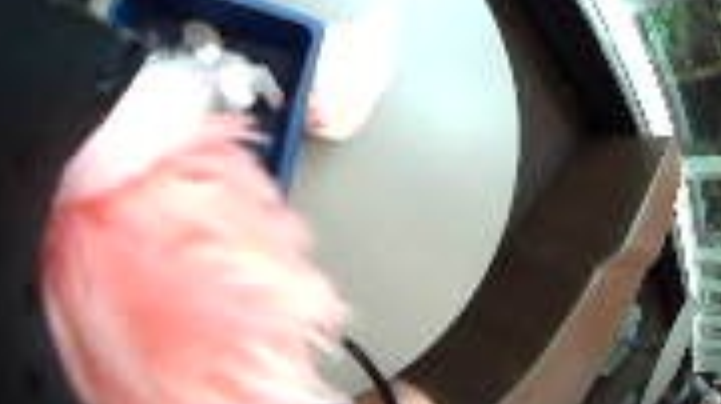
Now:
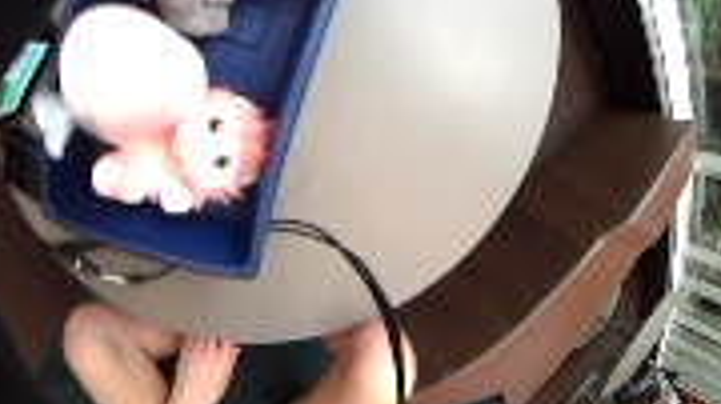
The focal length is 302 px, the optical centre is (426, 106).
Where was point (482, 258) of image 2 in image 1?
[487, 307]
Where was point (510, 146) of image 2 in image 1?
[485, 204]
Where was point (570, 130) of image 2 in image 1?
[552, 167]
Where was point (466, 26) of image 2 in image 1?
[425, 104]
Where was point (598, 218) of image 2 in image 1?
[592, 249]
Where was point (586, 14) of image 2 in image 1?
[550, 53]
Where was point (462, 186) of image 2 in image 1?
[445, 249]
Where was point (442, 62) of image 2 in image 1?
[408, 141]
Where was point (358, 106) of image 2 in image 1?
[337, 193]
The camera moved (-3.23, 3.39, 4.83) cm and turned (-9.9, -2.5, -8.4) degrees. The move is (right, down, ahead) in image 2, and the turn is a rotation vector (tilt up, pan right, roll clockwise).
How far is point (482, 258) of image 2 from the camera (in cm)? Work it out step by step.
Same point in image 1: (487, 307)
Lens distortion: too large to triangulate
Estimated depth ≈ 93.9 cm
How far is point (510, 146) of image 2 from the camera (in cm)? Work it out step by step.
Same point in image 1: (485, 204)
Lens distortion: small
Without the rotation = (485, 204) rotated by (9.9, 2.5, 8.4) degrees = (485, 158)
Shift in x = 485 − 510 = -25 px
Pixels from centre = 485 − 426 = 59 px
Depth = (focal length × move right − pixels from centre × move ahead) / shift = (302 × (-3.23) − 59 × 4.83) / (-25) = (-975.46 − 284.97) / (-25) = -1260.43 / (-25) = 50.4 cm
